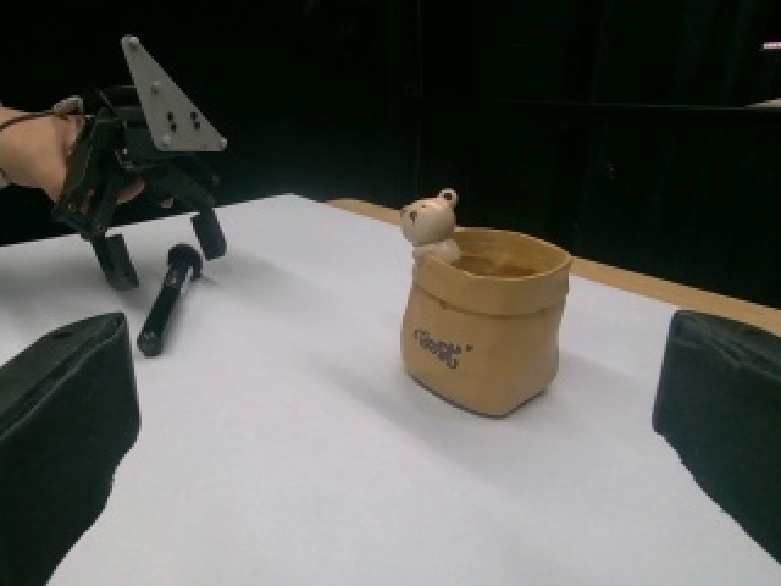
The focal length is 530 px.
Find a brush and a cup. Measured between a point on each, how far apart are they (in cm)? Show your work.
Brush: pixel (167, 296), depth ≈ 38.5 cm
Cup: pixel (486, 321), depth ≈ 24.9 cm
Offset in the image plane ≈ 19.6 cm
Depth offset = 38.5 − 24.9 = 13.6 cm
Distance = √(offset in the image plane² + depth offset²) = √(19.6² + 13.6²) = 23.9 cm
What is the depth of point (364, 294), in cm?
42.4
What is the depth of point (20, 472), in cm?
6.0
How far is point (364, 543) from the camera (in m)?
0.202
